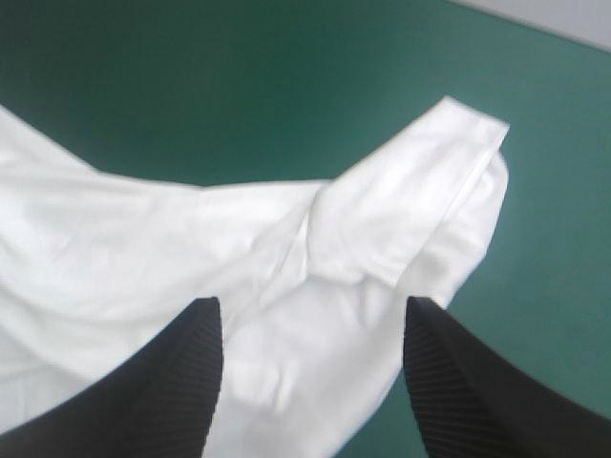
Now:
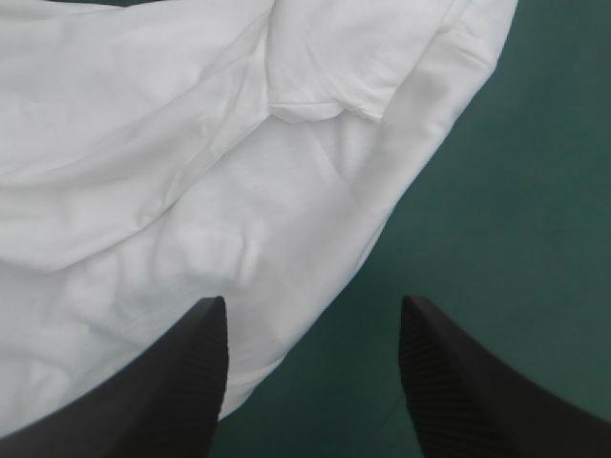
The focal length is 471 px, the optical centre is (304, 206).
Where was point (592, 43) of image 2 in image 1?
[562, 234]
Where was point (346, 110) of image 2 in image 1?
[367, 277]
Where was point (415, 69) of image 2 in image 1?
[422, 251]
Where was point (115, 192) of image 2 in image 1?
hidden
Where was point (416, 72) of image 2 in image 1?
[423, 253]
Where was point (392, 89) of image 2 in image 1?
[404, 264]
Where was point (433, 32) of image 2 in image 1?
[435, 224]
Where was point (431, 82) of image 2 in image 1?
[434, 260]
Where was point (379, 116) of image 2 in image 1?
[394, 284]
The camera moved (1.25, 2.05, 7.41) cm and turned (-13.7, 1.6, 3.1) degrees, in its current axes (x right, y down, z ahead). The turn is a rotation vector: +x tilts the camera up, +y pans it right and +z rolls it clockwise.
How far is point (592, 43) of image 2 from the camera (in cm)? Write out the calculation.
Same point in image 1: (562, 234)
Lens distortion: small
With the camera's turn undone = (562, 234) rotated by (13.7, -1.6, -3.1) degrees = (548, 107)
Shift in y = 107 - 43 = 64 px
Pixels from centre = 107 - 206 = -99 px
Depth = (focal length × move down - pixels from centre × move ahead) / shift = (471 × 2.05 - (-99) × 7.41) / 64 = (965.55 - (-733.59)) / 64 = 1699.14 / 64 = 26.5 cm
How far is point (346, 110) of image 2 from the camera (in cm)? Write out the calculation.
Same point in image 1: (367, 277)
Lens distortion: small
With the camera's turn undone = (367, 277) rotated by (13.7, -1.6, -3.1) degrees = (354, 161)
Shift in y = 161 - 110 = 51 px
Pixels from centre = 161 - 206 = -45 px
Depth = (focal length × move down - pixels from centre × move ahead) / shift = (471 × 2.05 - (-45) × 7.41) / 51 = (965.55 - (-333.45)) / 51 = 1299 / 51 = 25.5 cm
